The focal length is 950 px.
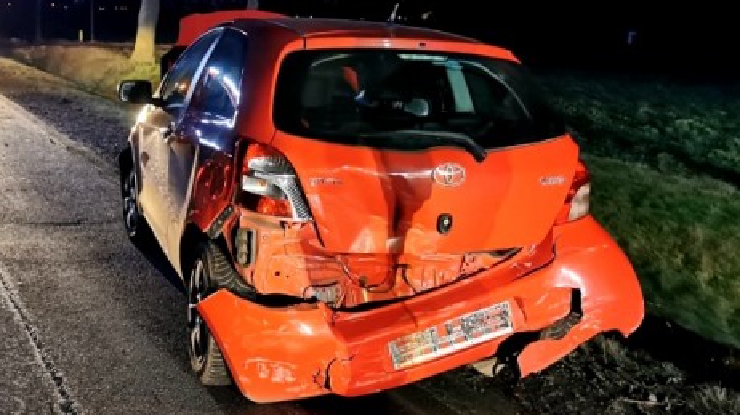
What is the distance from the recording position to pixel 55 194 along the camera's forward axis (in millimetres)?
8618

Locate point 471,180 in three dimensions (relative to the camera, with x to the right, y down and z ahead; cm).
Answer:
(44, -12, 424)

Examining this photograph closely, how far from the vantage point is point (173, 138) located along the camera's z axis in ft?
17.5

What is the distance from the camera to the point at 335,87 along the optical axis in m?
4.60

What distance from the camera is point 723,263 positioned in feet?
23.3

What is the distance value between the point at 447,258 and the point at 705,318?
2.43 meters

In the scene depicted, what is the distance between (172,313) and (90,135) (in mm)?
7285

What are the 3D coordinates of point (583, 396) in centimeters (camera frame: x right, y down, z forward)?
(103, 92, 472)

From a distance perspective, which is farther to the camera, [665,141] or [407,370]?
[665,141]

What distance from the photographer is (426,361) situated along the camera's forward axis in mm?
4230

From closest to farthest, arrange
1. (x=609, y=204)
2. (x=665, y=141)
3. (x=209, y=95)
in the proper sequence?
(x=209, y=95), (x=609, y=204), (x=665, y=141)

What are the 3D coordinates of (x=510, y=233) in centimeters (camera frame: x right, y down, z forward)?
(64, 12, 445)

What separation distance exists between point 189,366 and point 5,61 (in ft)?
72.6

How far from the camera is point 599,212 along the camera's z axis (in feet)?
27.9

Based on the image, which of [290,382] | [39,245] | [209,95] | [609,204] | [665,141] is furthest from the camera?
[665,141]

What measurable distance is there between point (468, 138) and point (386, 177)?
1.53ft

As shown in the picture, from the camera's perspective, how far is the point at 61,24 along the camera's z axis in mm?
40320

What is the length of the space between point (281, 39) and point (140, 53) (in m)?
18.4

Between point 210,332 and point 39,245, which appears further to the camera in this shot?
point 39,245

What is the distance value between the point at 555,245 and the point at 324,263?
45.3 inches

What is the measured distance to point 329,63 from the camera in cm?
463

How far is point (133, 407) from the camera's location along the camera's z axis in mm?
4311

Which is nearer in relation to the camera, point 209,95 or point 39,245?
point 209,95
